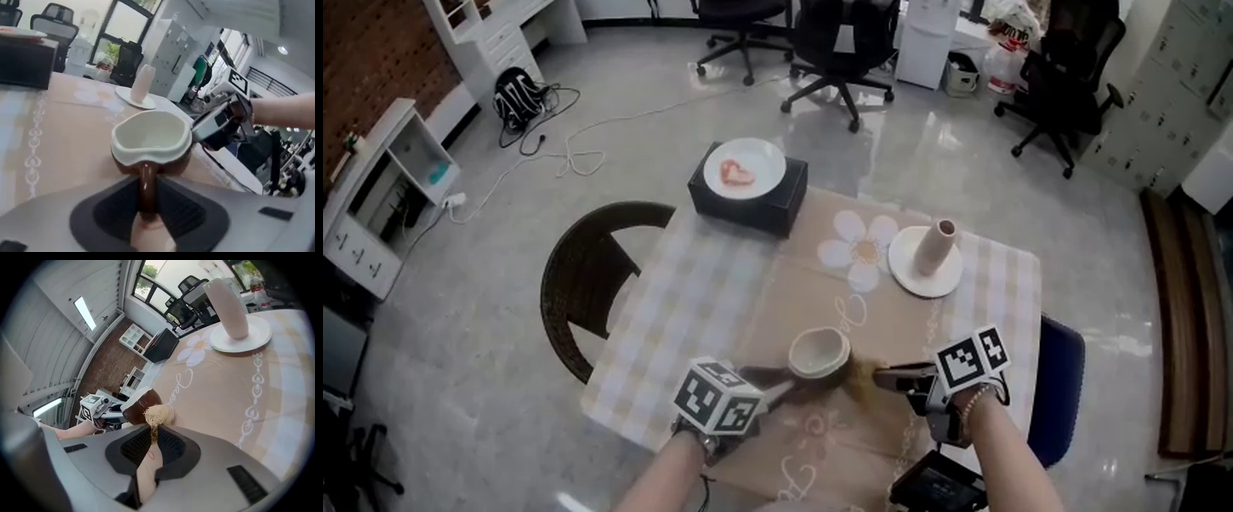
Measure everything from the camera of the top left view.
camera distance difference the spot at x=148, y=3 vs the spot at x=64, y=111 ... 162.2 cm.
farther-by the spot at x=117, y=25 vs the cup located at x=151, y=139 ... 167.0 cm.
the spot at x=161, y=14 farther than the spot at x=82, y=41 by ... 56.9 cm.
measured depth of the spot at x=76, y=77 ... 32.4 cm.
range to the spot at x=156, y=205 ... 10.2 cm.
